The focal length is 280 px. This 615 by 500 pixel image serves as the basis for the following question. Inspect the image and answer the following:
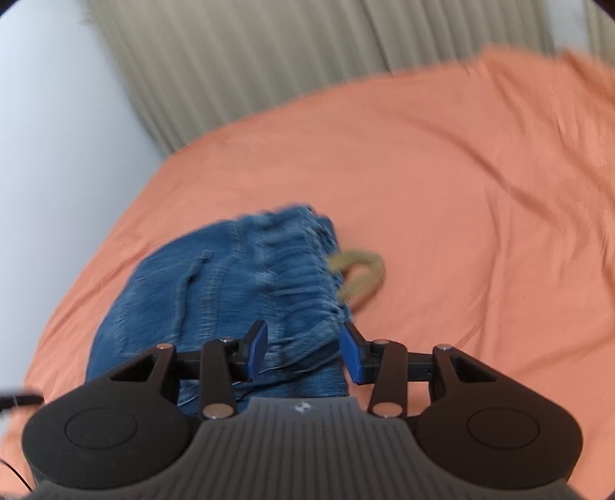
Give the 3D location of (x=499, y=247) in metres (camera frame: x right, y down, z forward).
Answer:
(0.131, -0.011, 0.158)

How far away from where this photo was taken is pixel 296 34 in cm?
104.2

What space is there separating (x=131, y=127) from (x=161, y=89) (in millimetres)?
268

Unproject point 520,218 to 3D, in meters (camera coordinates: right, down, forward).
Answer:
(0.162, -0.034, 0.166)

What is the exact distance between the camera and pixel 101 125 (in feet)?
3.430

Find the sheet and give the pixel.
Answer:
(461, 192)

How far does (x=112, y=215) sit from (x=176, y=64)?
85.6cm

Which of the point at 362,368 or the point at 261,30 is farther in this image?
the point at 261,30

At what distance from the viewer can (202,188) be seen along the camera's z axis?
0.566 meters

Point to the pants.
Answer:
(246,292)

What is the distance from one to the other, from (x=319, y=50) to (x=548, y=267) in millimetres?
1396

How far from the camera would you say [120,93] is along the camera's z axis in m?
1.168

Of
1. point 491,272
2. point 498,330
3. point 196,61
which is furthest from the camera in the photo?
point 196,61

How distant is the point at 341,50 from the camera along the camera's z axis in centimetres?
108.2

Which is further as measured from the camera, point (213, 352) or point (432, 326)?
point (432, 326)

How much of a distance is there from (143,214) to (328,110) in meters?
0.504

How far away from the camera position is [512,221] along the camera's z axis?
16.8 cm

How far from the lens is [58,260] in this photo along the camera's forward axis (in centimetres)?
78.7

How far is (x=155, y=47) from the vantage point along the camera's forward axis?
1066 mm
